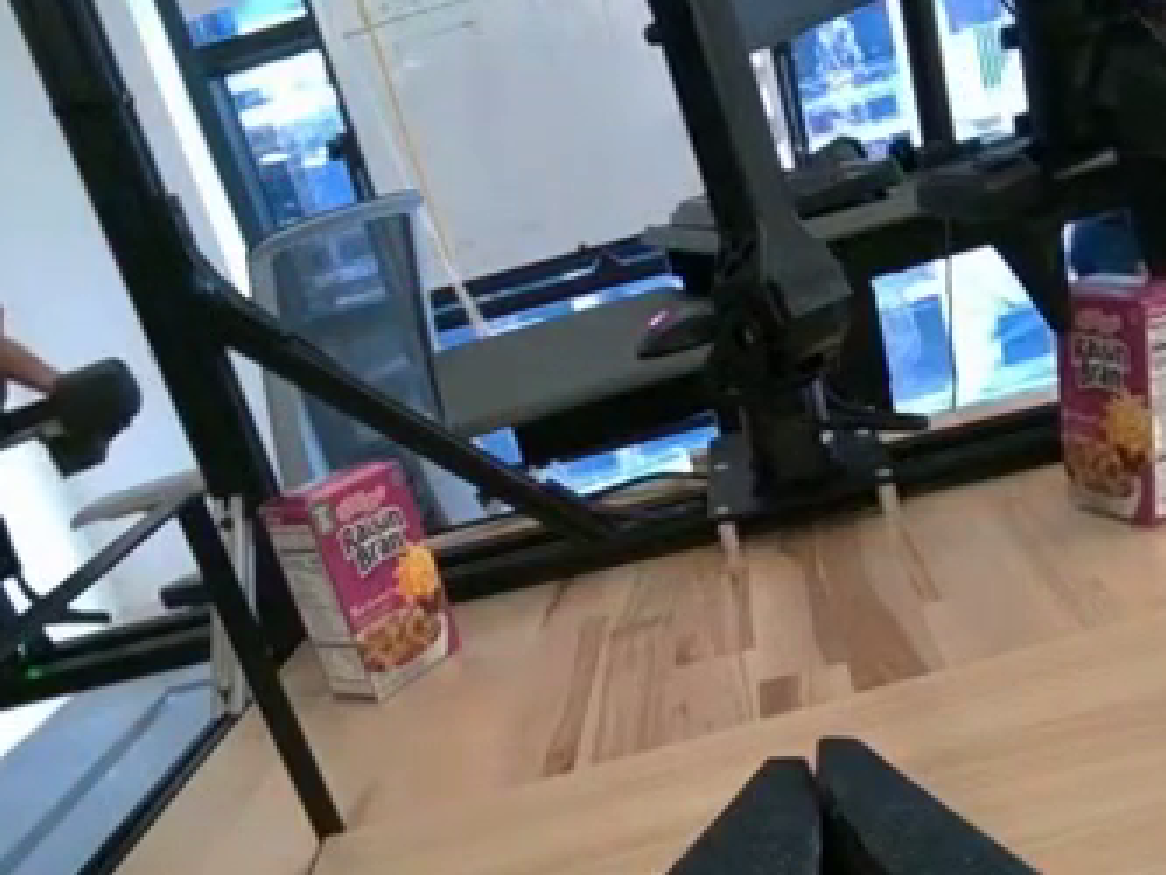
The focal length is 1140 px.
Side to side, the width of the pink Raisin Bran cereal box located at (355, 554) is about 3.1 in.
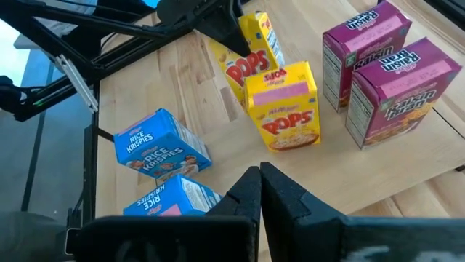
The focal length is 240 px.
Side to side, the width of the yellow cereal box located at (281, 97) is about 2.8 in.
